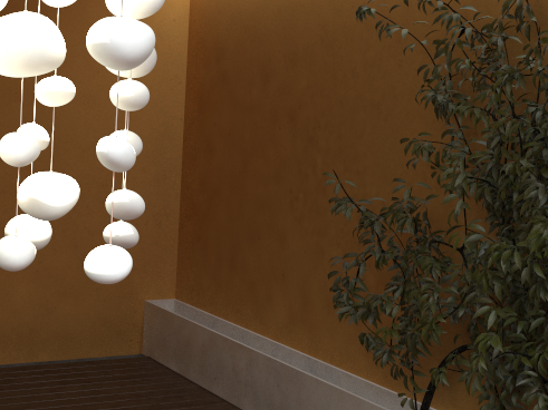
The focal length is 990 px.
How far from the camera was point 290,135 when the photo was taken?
6.09 metres

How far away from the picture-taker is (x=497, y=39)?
419 centimetres

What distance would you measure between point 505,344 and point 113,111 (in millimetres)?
3504

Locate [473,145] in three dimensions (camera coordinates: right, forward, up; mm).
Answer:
(942, 4754, 285)

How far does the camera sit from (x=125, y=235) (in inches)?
80.9

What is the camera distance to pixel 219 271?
6857mm

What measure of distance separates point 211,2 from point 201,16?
0.17 m

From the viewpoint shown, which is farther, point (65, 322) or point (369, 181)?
point (65, 322)

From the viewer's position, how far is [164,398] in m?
6.21

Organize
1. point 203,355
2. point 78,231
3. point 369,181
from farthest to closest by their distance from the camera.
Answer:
point 78,231, point 203,355, point 369,181

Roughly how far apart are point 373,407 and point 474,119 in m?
1.58

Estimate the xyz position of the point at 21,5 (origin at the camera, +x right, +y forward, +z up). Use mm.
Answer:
(-1714, 6571, 1361)

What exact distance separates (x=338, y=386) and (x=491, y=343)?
1.90 m

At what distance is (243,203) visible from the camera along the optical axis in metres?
6.57

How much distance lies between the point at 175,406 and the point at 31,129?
165 inches

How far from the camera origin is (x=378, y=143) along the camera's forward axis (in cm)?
536

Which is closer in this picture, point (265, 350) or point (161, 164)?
point (265, 350)

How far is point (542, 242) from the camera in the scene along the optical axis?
3.78 metres

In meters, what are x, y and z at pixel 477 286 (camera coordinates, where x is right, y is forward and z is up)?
(0.82, 4.10, -0.33)

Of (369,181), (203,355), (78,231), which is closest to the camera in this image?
(369,181)

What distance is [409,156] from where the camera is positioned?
5.15 meters

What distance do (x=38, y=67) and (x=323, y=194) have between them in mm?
4166

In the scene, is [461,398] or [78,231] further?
[78,231]
